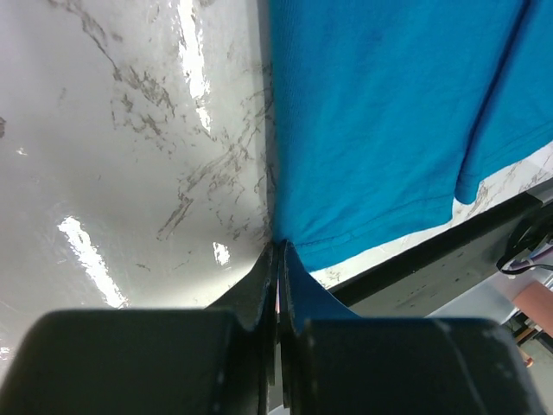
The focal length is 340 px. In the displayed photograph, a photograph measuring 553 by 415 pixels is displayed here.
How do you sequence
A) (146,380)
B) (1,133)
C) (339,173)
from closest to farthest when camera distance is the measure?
(146,380)
(1,133)
(339,173)

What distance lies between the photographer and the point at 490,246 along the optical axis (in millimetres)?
325

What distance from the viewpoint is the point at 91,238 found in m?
0.10

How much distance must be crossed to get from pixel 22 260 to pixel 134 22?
0.235 ft

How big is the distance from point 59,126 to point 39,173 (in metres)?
0.01

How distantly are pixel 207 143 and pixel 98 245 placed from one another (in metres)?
0.05

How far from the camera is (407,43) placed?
0.12 meters

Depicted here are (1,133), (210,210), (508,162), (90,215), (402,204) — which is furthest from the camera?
(508,162)

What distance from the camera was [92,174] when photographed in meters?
0.09

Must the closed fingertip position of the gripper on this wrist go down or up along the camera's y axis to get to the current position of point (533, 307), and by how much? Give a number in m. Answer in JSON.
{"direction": "down", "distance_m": 0.162}

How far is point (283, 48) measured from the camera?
0.303 feet

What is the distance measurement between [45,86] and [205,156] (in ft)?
0.14

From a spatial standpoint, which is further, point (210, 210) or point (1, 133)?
point (210, 210)

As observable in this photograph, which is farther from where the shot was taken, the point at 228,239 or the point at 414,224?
the point at 414,224

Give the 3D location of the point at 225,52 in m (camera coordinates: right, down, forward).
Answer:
(-0.014, -0.040, 0.086)

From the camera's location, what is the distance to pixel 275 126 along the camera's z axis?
10.9 centimetres

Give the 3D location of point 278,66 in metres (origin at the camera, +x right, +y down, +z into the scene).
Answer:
(-0.001, -0.040, 0.095)

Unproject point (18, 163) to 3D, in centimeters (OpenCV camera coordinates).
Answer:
(-6.1, -1.1, 7.8)

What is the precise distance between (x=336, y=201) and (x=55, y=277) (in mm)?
107

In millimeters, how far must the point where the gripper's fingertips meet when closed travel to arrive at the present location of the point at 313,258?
27

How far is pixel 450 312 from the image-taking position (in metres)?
0.41

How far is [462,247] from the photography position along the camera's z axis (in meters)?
0.29

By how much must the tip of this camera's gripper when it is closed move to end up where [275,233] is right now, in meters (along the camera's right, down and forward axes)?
(-0.001, -0.008, -0.005)

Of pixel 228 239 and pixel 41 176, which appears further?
pixel 228 239

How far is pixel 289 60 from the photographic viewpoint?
0.314 feet

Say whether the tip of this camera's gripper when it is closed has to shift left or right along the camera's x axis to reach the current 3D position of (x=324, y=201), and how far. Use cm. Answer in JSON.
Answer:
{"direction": "right", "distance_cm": 2.0}

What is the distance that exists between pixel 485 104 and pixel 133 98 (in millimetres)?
159
